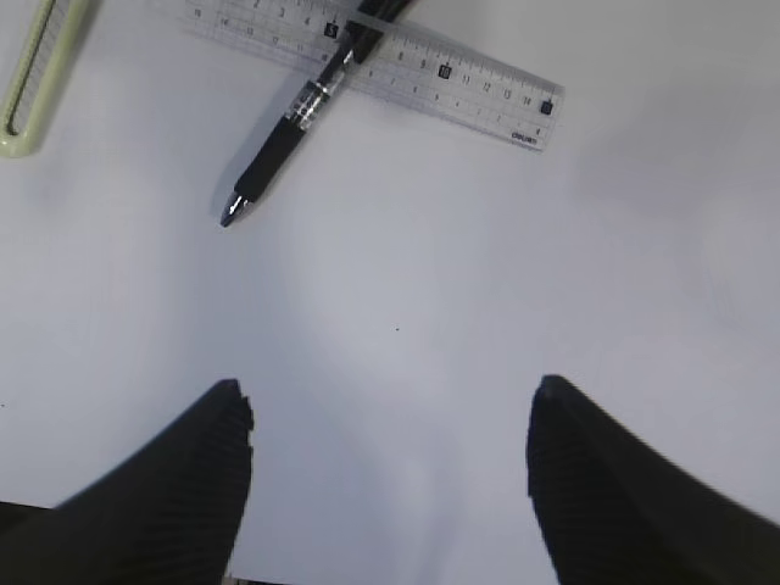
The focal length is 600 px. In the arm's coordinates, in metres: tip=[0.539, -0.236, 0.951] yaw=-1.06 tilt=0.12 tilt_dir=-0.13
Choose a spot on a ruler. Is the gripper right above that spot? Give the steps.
Ruler: pixel (418, 70)
Where the gripper would land: (355, 211)
Offset right in the picture ≈ 0.028 m
Offset up in the picture ≈ 0.060 m
Picture right, in the arm's axes = (cos(yaw), sin(yaw)) = (cos(-1.06), sin(-1.06)) = (0.489, -0.872)
Picture up, in the arm's axes = (-sin(yaw), cos(yaw)) = (0.872, 0.489)
Move = offset right × picture right + offset up × picture up = 0.028 × (0.489, -0.872) + 0.060 × (0.872, 0.489) = (0.066, 0.005) m
Target = tip + move = (0.539, -0.236) + (0.066, 0.005) = (0.605, -0.231) m
Distance to move = √(0.066² + 0.005²) = 0.066 m
Lined up (within 0.02 m)? 0.066 ≥ 0.02, so no
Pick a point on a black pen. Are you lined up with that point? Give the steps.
Black pen: pixel (358, 39)
Where the gripper would land: (355, 211)
Offset right in the picture ≈ 0.003 m
Offset up in the picture ≈ 0.072 m
Picture right, in the arm's axes = (cos(yaw), sin(yaw)) = (cos(-1.06), sin(-1.06)) = (0.489, -0.872)
Picture up, in the arm's axes = (-sin(yaw), cos(yaw)) = (0.872, 0.489)
Move = offset right × picture right + offset up × picture up = 0.003 × (0.489, -0.872) + 0.072 × (0.872, 0.489) = (0.064, 0.033) m
Target = tip + move = (0.539, -0.236) + (0.064, 0.033) = (0.603, -0.203) m
Distance to move = √(0.064² + 0.033²) = 0.072 m
Lined up (within 0.02 m)? 0.072 ≥ 0.02, so no
